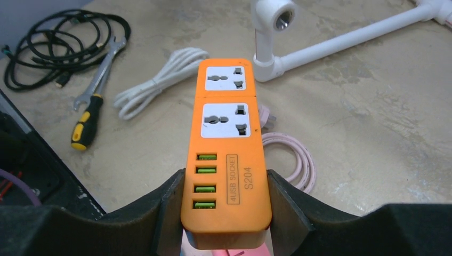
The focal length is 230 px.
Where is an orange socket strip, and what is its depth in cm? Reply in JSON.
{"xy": [226, 207], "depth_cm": 12.3}
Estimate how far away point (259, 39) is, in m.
0.316
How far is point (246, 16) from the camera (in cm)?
48.4
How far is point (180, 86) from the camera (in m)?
0.412
